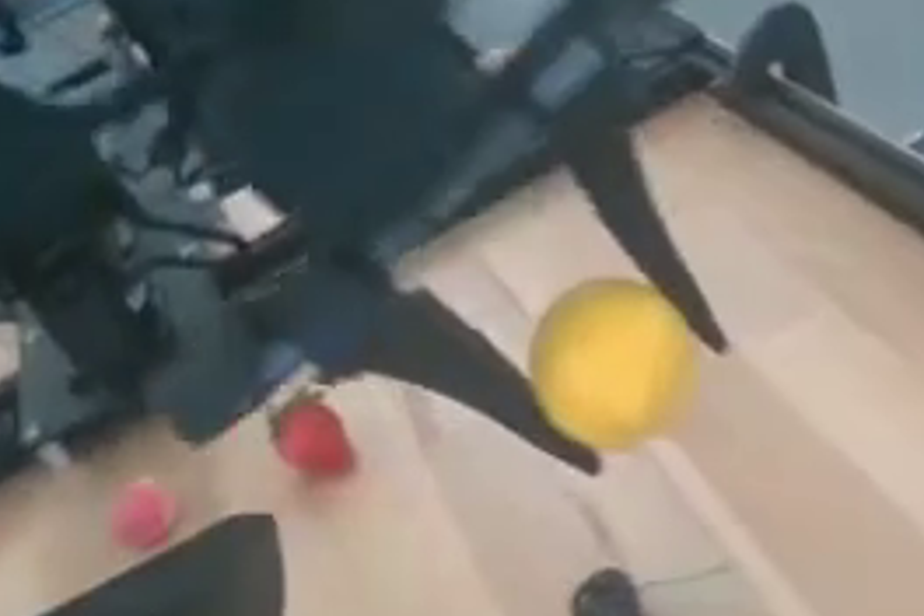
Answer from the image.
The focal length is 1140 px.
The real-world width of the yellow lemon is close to 44 mm.
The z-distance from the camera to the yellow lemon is 290 mm.
